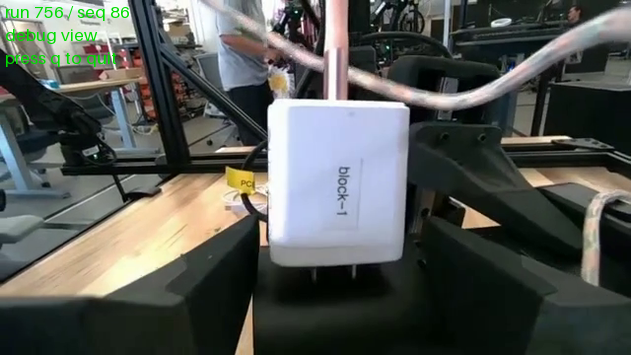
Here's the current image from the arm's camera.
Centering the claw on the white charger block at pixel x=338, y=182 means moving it 0.4 centimetres left and 2.4 centimetres up.
